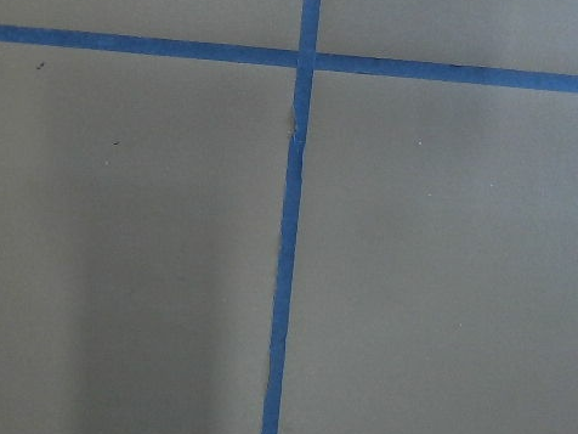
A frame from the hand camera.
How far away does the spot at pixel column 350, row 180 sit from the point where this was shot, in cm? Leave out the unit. 34.1
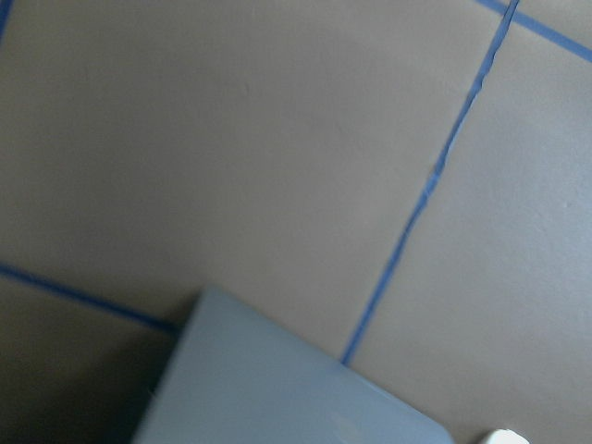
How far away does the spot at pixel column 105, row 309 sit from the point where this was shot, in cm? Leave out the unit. 39.8
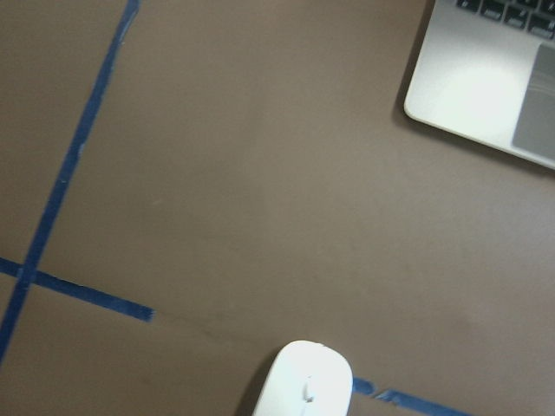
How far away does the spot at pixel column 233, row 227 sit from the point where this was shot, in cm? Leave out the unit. 28.9
